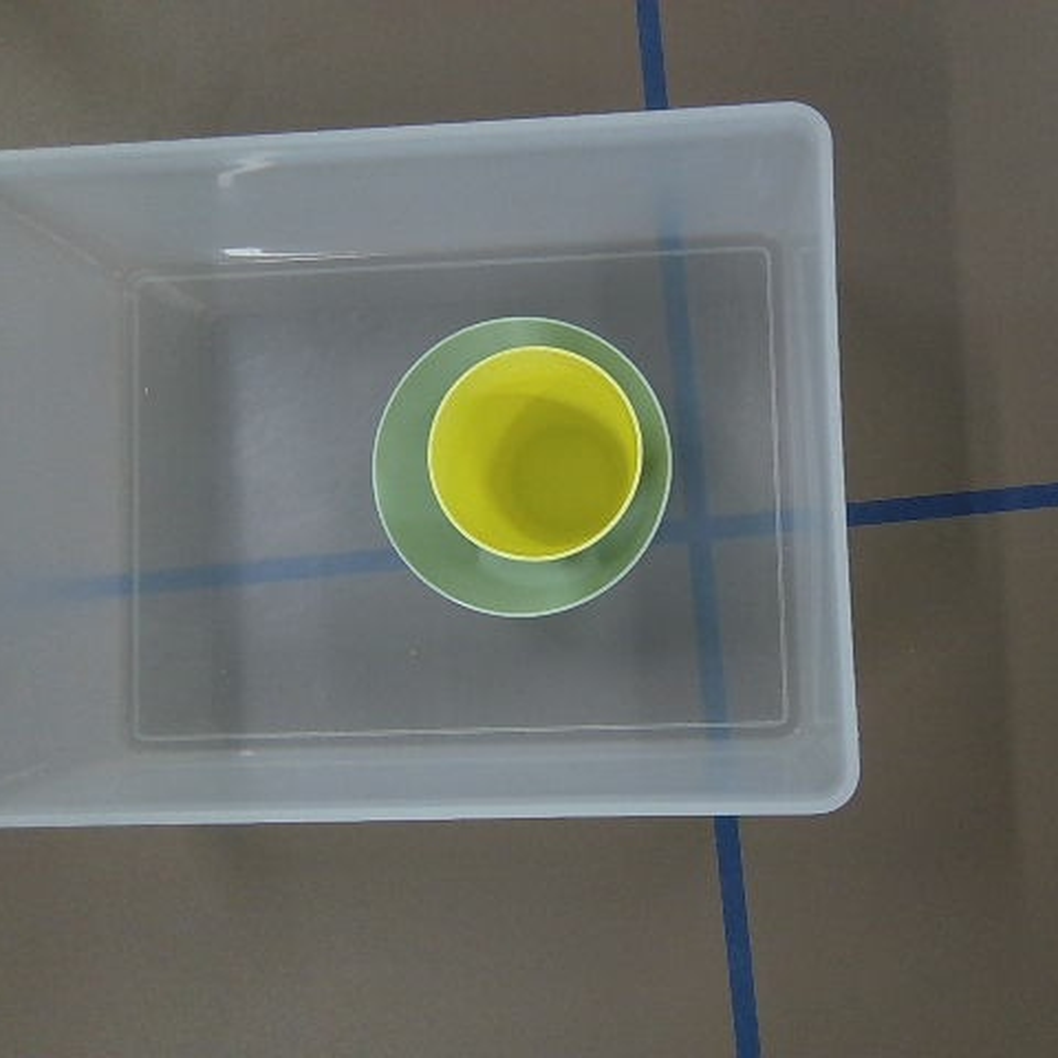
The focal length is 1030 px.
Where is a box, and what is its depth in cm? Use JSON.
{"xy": [195, 638], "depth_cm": 45.2}
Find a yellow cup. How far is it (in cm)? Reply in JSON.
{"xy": [536, 435], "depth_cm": 43.8}
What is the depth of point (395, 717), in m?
0.45
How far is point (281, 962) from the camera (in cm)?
44.2
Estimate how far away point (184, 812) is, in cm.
34.5
